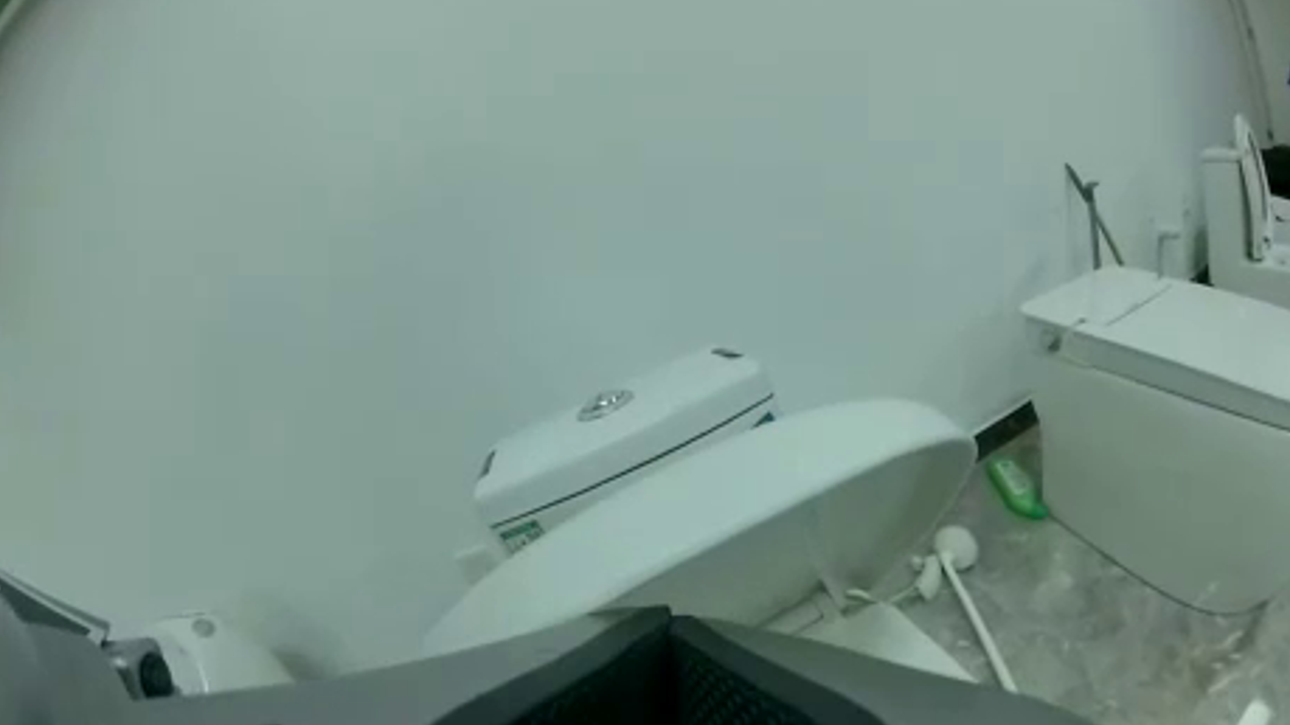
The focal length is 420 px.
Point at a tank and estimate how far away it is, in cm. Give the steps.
Position in the image: (636, 428)
Edges: (478, 511), (760, 365)
Size in pixels = √((760 - 478)² + (511 - 365)²) = 318 px
Real size ≈ 32.5 cm
Distance from the camera = focal length × real size / size in pixels = 420 × 32.5 / 318 = 42.9 cm
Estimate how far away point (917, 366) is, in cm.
92.9
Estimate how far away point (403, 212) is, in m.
0.630
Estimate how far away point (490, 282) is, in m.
0.700
